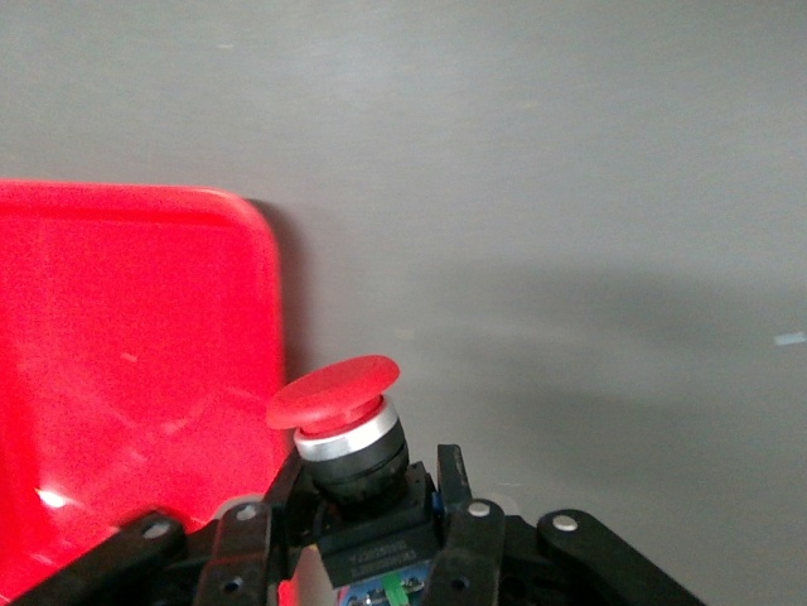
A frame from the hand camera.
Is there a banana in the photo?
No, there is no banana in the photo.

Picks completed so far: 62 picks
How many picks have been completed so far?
62 picks

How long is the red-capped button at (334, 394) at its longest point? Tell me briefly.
Somewhere around 3.8 cm.

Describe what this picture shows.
A black gripper holds a push button with a red mushroom-shaped cap above a plain grey surface, with a red tray on the left.

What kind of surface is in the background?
A plain, smooth grey surface

